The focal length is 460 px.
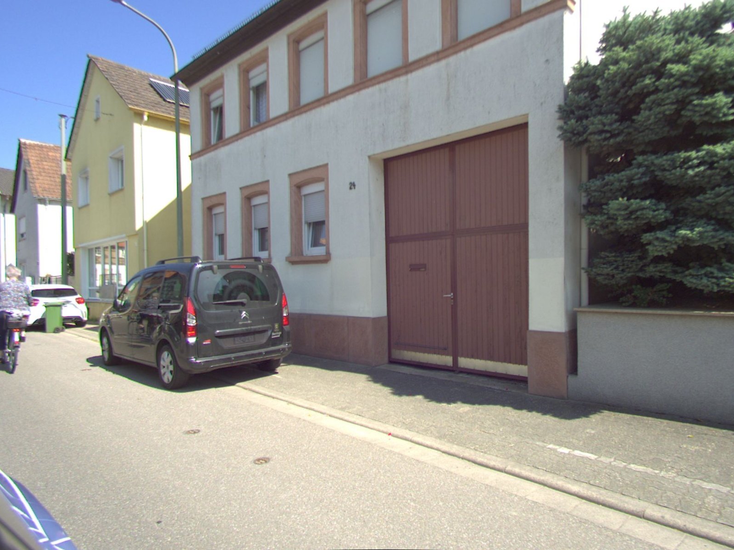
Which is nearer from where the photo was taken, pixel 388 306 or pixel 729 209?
pixel 729 209

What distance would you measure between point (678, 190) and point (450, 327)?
3388 millimetres

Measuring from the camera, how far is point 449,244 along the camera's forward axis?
6.84 metres

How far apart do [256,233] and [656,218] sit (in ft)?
26.7

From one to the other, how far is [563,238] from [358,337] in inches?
145

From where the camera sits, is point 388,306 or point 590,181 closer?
point 590,181

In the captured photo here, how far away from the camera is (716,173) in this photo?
4.11m

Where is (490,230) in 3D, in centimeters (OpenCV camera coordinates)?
(175, -61, 637)

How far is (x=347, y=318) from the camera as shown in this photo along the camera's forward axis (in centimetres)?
791

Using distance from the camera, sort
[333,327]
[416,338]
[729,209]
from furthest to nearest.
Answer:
1. [333,327]
2. [416,338]
3. [729,209]

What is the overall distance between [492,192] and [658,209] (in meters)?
2.29

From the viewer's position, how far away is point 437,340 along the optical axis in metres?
6.99

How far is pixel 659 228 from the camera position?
4.59m

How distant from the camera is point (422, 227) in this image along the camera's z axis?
23.7 feet

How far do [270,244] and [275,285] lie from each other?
3551 millimetres

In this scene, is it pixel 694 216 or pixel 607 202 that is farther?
pixel 607 202

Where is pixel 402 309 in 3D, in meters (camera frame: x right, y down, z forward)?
(0.59, 0.55, 7.54)

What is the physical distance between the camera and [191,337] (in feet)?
20.2

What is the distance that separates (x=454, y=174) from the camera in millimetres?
6775

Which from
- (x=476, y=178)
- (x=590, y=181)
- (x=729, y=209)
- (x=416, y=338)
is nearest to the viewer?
(x=729, y=209)

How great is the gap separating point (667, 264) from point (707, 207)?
78cm

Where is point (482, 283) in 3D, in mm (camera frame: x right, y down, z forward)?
(1644, 119, 6414)

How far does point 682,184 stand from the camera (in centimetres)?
455
